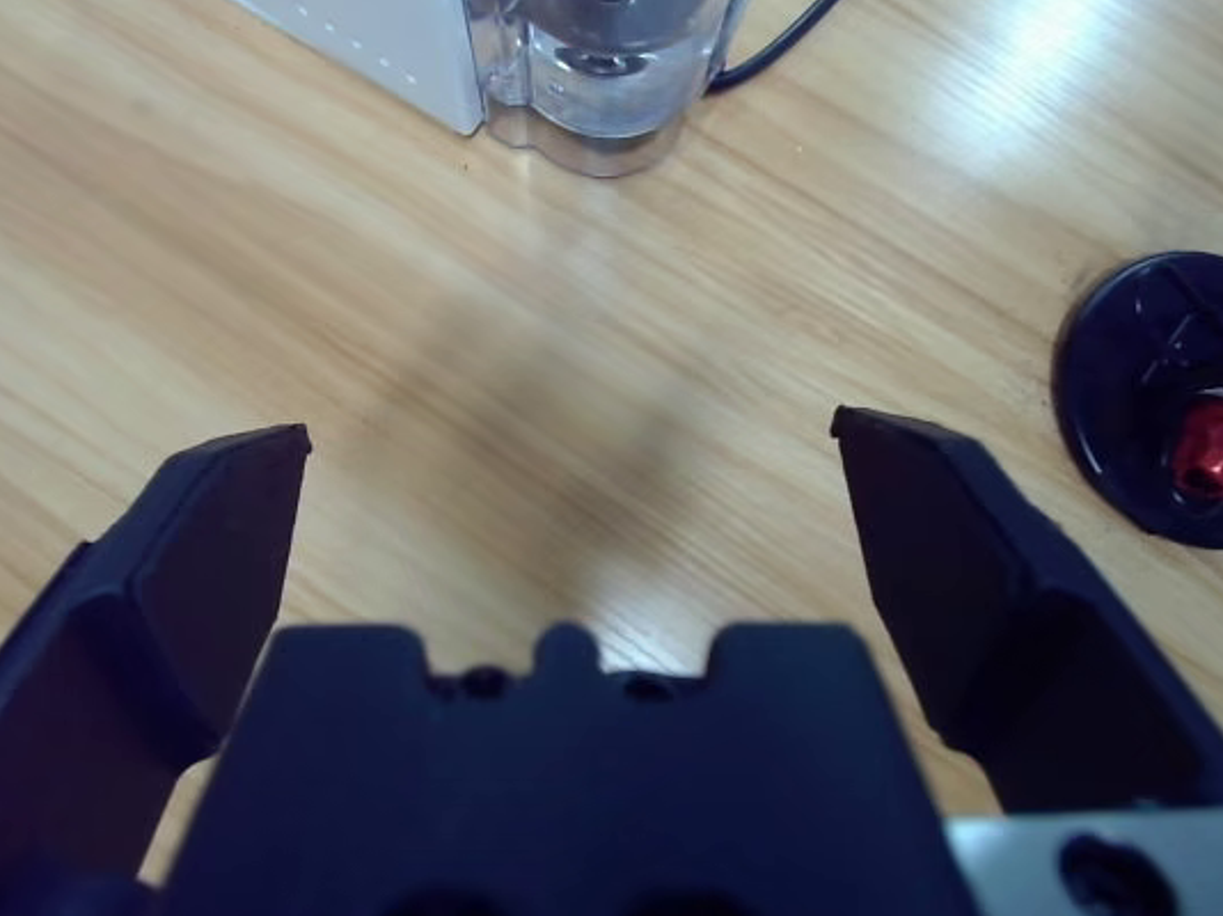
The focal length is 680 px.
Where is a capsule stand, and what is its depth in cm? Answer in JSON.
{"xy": [1173, 397], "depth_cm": 23.4}
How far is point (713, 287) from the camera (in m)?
0.256
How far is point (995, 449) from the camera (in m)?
0.249
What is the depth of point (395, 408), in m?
0.248
